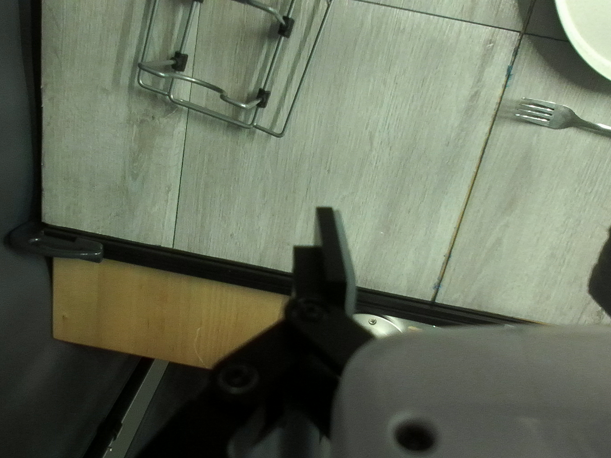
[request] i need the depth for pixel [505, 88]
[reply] 46.0cm.
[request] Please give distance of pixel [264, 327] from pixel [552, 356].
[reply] 49.9cm.
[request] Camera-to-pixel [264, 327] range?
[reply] 55.8cm.
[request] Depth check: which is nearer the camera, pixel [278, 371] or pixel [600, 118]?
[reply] Pixel [278, 371].
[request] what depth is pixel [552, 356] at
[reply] 7.7cm.
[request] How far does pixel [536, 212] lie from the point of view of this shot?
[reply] 50.0cm.
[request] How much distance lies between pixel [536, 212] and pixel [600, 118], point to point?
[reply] 10.8cm.
